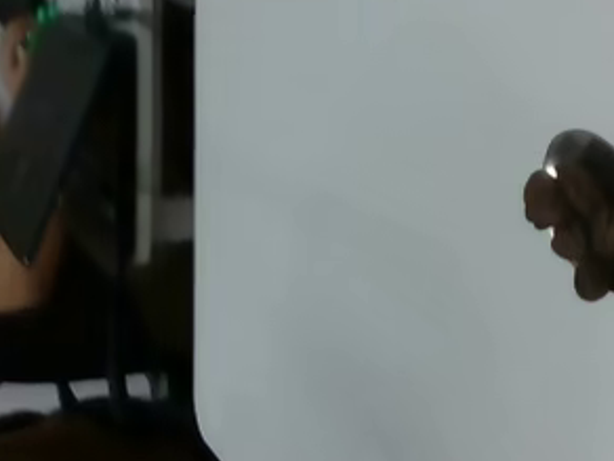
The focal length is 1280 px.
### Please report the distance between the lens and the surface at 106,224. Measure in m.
1.325

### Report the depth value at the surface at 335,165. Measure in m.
0.647

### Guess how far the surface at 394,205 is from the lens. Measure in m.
0.588

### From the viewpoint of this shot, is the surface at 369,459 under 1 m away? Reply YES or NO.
YES

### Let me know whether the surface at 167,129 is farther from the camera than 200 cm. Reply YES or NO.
NO

